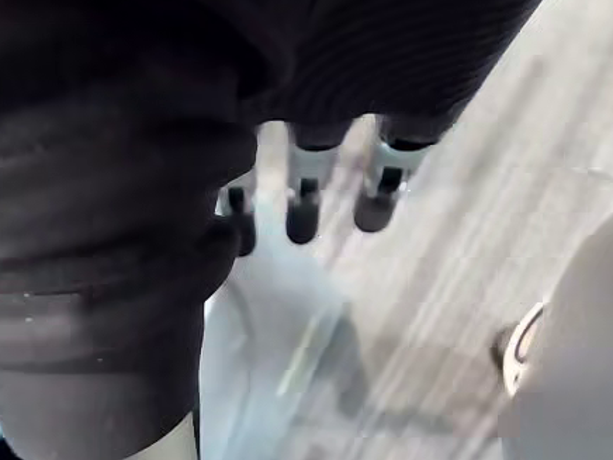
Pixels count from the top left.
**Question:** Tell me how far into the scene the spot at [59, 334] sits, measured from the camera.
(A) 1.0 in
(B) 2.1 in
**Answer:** B

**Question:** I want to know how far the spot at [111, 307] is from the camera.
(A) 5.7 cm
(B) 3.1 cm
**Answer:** A

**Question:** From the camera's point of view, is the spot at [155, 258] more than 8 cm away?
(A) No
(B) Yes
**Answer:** A

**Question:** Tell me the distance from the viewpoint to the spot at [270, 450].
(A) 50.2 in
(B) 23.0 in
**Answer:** B

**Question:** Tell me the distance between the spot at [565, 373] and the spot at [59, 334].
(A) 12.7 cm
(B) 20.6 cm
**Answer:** B

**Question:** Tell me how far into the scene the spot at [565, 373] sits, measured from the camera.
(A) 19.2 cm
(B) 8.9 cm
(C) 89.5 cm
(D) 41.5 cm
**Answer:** A

